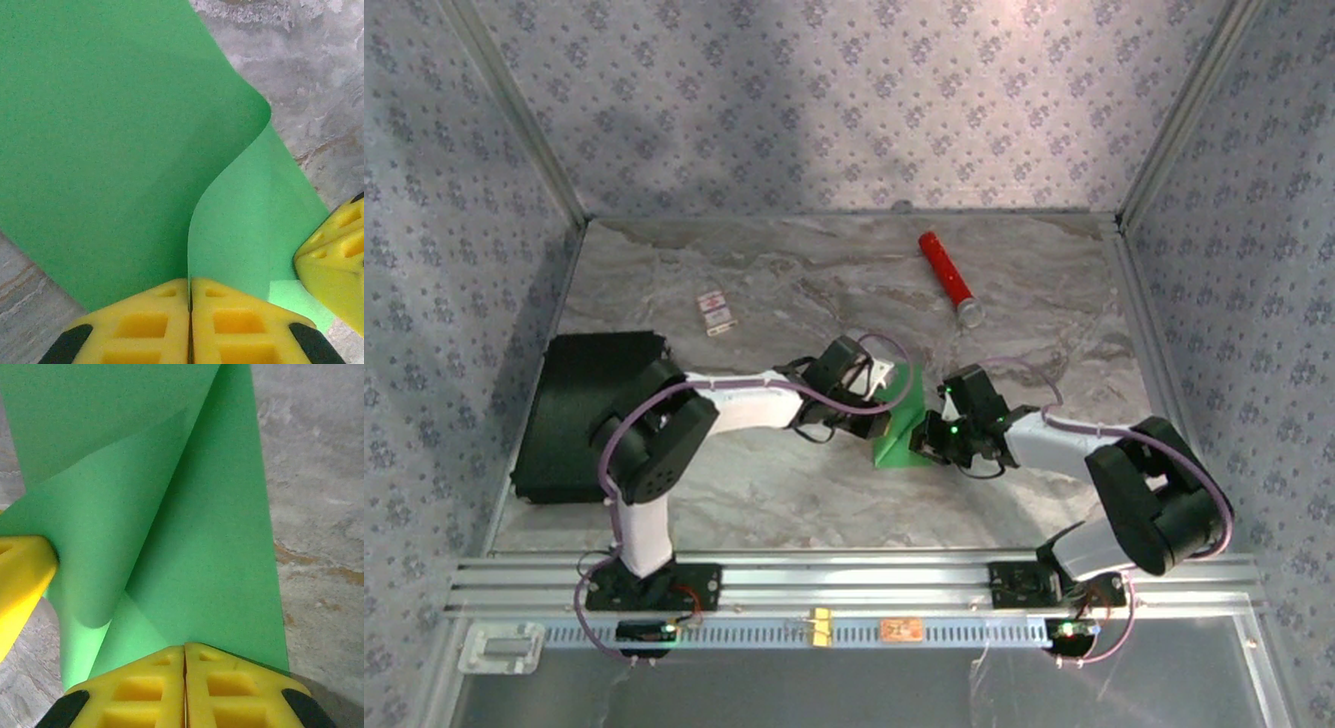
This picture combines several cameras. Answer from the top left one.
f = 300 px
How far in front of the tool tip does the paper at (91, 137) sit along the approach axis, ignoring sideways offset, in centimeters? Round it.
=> Around 2 cm
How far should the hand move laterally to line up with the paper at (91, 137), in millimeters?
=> 31 mm to the left
